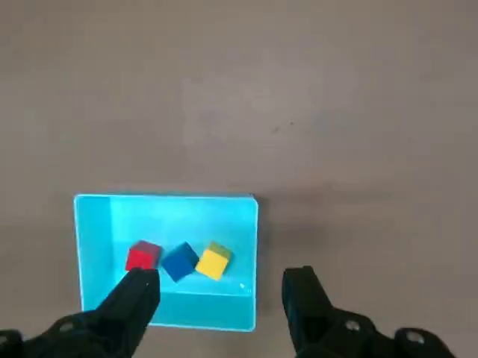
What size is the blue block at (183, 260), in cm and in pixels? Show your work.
Physical span ≈ 6.2 cm
Opposite edges: (168, 272), (194, 252)
Span in the image = √((194 - 168)² + (272 - 252)²) = 33 px
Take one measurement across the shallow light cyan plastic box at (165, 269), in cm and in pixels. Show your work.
Physical span ≈ 24.5 cm
Opposite edges: (165, 325), (166, 195)
Span in the image = √((166 - 165)² + (325 - 195)²) = 130 px
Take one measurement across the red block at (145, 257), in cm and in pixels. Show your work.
Physical span ≈ 5.5 cm
Opposite edges: (128, 253), (156, 260)
Span in the image = √((156 - 128)² + (260 - 253)²) = 29 px
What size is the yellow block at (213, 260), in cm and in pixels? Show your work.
Physical span ≈ 6.3 cm
Opposite edges: (206, 275), (221, 246)
Span in the image = √((221 - 206)² + (275 - 246)²) = 33 px
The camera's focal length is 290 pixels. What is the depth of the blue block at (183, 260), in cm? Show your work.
Depth = focal length · physical span / span in the image = 290 · 6.2 / 33 = 54.5 cm
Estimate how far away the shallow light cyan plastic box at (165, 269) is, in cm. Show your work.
Depth = focal length · physical span / span in the image = 290 · 24.5 / 130 = 54.7 cm
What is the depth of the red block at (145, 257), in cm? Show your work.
Depth = focal length · physical span / span in the image = 290 · 5.5 / 29 = 55.0 cm
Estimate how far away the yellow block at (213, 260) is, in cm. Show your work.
Depth = focal length · physical span / span in the image = 290 · 6.3 / 33 = 55.4 cm
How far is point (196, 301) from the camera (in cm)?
58.9
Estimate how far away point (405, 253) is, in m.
0.56
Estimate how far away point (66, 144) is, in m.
0.59
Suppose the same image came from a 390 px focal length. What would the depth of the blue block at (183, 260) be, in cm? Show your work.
Depth = focal length · physical span / span in the image = 390 · 6.2 / 33 = 73.3 cm
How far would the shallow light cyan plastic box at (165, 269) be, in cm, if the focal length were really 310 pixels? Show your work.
Depth = focal length · physical span / span in the image = 310 · 24.5 / 130 = 58.4 cm
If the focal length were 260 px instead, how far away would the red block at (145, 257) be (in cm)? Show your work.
Depth = focal length · physical span / span in the image = 260 · 5.5 / 29 = 49.3 cm
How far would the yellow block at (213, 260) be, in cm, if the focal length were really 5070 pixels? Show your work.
Depth = focal length · physical span / span in the image = 5070 · 6.3 / 33 = 967.9 cm
